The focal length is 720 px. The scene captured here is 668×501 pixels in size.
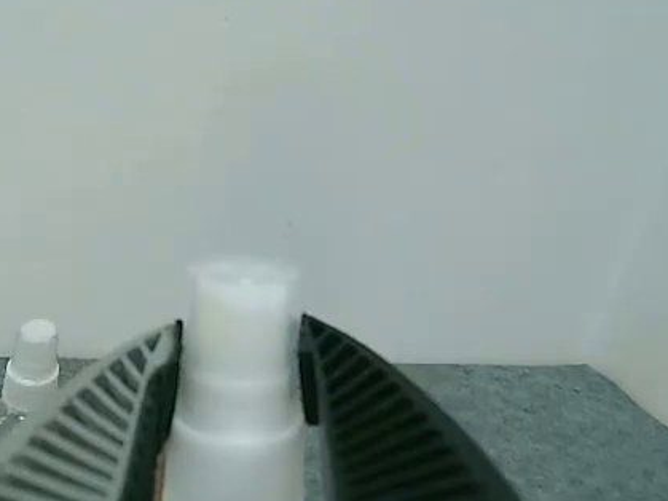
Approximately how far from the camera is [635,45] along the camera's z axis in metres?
0.782

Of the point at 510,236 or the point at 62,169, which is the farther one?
the point at 510,236

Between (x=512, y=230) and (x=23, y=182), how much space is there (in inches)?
20.69

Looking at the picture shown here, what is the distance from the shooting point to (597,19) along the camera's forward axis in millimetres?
744

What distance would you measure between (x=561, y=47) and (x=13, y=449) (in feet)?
2.432

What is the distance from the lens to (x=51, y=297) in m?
0.636

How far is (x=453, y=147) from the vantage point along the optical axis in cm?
74.2

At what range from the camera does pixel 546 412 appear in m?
0.814

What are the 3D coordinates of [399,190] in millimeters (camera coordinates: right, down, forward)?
(66, -61, 738)

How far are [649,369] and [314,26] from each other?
0.603m

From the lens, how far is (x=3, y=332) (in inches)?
24.79

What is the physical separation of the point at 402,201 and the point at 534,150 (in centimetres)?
16.2

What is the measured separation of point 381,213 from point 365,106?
0.119m

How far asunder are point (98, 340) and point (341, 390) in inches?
23.85

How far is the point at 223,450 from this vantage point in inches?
4.98

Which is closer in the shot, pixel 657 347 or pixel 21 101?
pixel 21 101

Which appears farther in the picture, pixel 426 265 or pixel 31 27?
pixel 426 265

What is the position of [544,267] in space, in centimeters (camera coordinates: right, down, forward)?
(24.9, 1.9, 88.4)

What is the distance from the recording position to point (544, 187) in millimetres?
822

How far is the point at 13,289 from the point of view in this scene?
61.7 cm

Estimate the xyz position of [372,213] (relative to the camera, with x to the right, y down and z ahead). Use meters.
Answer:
(0.039, -0.038, 0.737)
